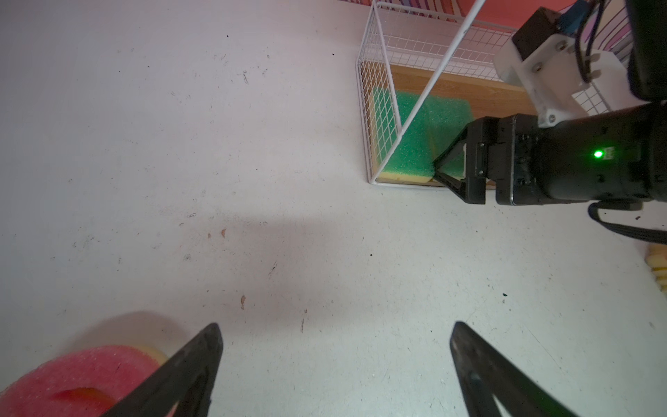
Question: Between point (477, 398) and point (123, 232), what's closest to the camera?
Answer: Point (477, 398).

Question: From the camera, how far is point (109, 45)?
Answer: Approximately 11.3 inches.

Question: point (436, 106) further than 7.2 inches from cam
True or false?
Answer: True.

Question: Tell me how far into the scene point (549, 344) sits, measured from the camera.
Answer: Approximately 9.4 inches.

